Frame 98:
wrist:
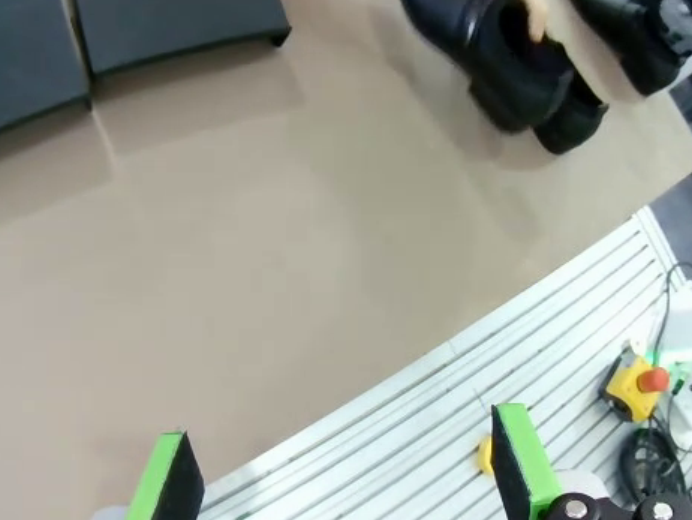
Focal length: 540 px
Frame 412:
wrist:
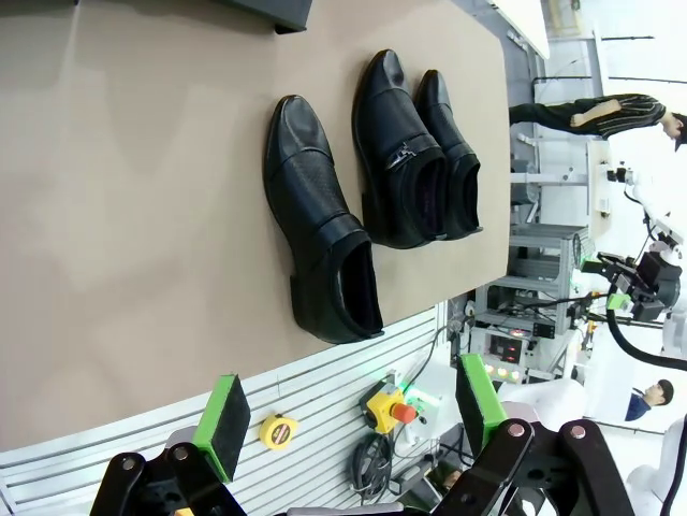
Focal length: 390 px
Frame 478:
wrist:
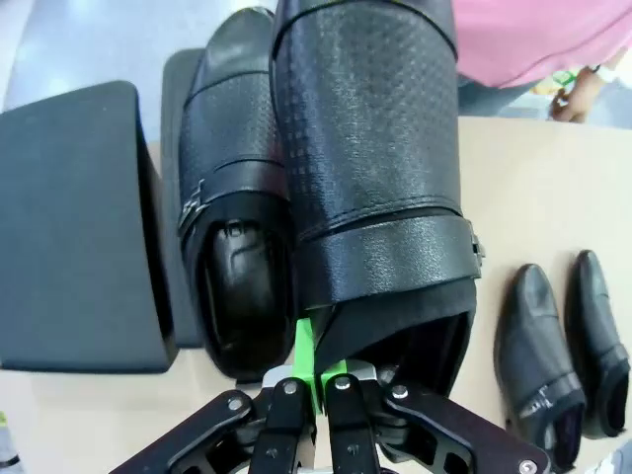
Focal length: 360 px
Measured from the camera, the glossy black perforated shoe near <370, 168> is 10 centimetres away.
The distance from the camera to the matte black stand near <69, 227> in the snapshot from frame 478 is 25 centimetres.
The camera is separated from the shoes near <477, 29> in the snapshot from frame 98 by 48 centimetres.
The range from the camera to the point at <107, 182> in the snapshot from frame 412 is 29 centimetres.
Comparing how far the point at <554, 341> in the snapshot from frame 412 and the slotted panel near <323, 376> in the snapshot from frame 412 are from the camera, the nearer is the slotted panel near <323, 376> in the snapshot from frame 412.
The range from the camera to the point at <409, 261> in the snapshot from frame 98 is 58 centimetres.
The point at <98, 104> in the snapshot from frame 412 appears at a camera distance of 27 centimetres.
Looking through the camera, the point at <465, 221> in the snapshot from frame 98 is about 62 centimetres away.
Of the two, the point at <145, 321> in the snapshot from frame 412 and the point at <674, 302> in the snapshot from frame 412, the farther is the point at <674, 302> in the snapshot from frame 412.
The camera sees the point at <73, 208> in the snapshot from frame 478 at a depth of 25 centimetres.
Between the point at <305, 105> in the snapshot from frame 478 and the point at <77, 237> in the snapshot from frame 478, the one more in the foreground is the point at <305, 105> in the snapshot from frame 478.
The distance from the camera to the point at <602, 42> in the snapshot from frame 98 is 82 centimetres.
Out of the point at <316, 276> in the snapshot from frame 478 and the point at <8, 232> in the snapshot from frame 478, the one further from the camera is the point at <8, 232> in the snapshot from frame 478.
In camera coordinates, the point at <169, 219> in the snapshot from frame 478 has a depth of 27 centimetres.
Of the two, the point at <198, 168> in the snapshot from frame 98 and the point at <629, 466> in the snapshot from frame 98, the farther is the point at <629, 466> in the snapshot from frame 98.
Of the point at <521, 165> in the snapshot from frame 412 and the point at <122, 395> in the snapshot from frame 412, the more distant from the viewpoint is the point at <521, 165> in the snapshot from frame 412.
